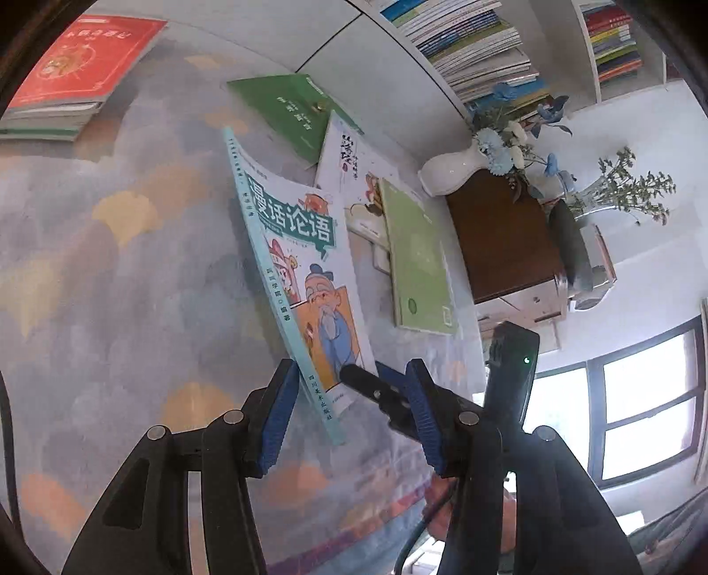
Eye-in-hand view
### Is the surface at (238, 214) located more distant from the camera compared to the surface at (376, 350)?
no

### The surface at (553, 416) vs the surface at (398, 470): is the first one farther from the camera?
yes

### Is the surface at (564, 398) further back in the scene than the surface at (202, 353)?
yes

